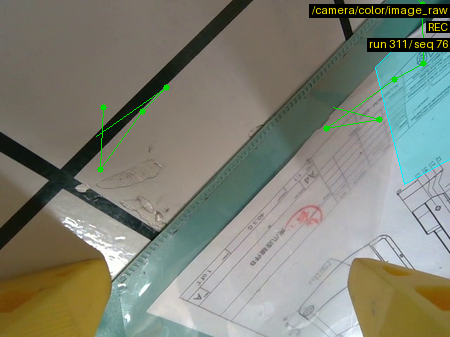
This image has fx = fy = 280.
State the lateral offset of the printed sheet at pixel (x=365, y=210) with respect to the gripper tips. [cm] right by 7.9
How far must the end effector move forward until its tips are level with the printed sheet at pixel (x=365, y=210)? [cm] 6.2
